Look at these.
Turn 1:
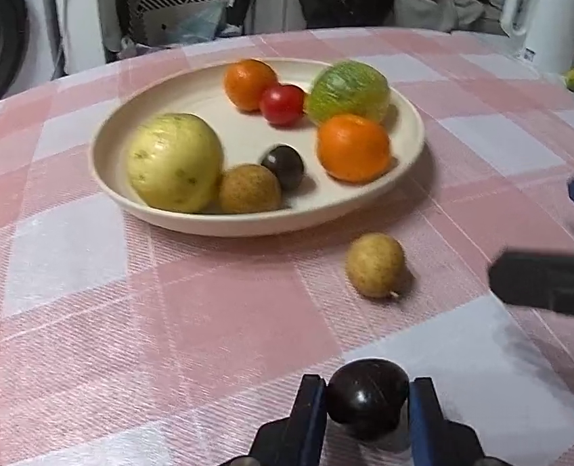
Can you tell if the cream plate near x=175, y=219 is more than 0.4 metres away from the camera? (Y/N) N
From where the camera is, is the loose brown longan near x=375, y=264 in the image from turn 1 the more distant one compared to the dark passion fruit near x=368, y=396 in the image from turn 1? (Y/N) Y
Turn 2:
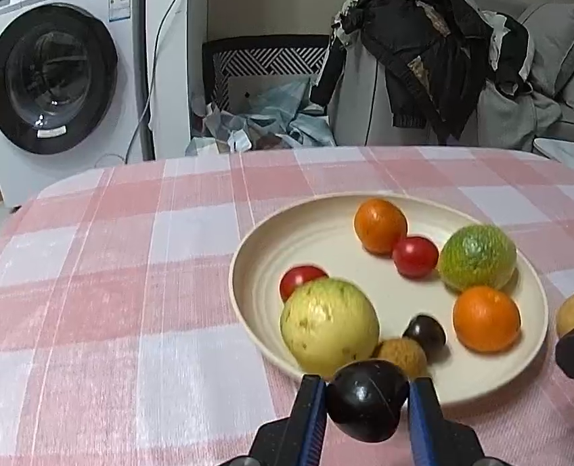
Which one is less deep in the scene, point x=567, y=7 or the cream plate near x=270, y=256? the cream plate near x=270, y=256
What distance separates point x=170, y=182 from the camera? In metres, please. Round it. 0.48 metres
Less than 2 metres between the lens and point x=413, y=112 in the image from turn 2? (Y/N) Y
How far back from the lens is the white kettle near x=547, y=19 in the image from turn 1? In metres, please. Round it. 0.77 metres
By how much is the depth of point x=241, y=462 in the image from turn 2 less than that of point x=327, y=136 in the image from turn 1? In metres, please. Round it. 0.17 metres
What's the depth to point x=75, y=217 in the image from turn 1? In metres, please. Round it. 0.25 metres
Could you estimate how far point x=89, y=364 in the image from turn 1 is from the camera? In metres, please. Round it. 0.17 metres
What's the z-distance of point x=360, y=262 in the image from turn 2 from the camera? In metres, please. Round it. 0.33 metres
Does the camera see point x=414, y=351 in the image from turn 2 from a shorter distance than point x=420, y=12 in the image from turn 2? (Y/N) Y
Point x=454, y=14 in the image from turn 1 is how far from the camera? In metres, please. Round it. 1.26 metres
